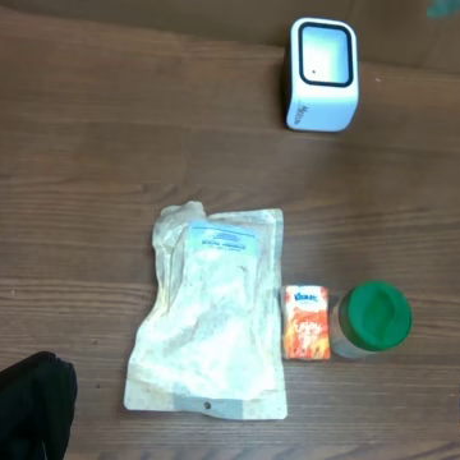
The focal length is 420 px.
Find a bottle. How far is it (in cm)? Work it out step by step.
Location: (369, 317)
Endpoints: (330, 329), (409, 307)
Size in pixels = sqrt((409 - 330)**2 + (329 - 307)**2) = 82 px
Actual size ~ 8.0 cm
Depth = focal length * actual size / size in pixels = 420 * 8.0 / 82 = 41.0 cm
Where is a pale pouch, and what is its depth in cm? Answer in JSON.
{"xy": [205, 368], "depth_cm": 40.3}
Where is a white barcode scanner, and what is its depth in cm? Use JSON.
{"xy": [321, 84], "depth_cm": 52.0}
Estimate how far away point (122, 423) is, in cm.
39.1
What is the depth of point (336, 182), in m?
0.548
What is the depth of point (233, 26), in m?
0.593
